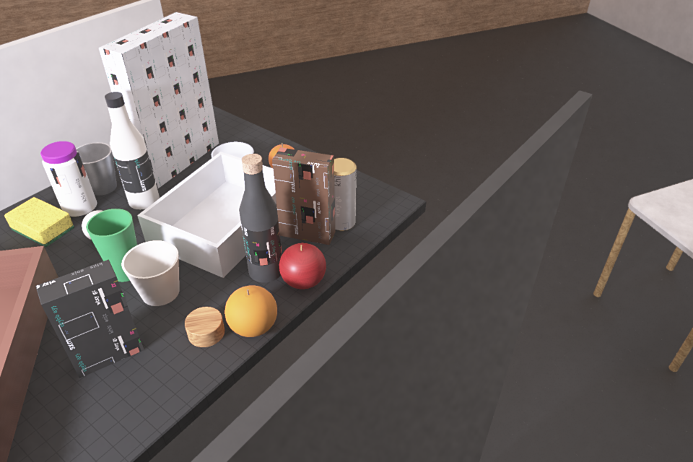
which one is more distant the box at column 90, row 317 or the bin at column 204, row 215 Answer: The bin.
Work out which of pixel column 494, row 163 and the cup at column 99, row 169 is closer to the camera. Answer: The cup at column 99, row 169.
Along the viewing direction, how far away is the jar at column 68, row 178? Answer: 104.1 cm.
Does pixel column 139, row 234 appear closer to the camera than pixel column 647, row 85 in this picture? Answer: Yes.
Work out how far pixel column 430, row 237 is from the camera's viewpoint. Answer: 58.8 cm.
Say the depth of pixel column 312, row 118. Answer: 329.4 cm.
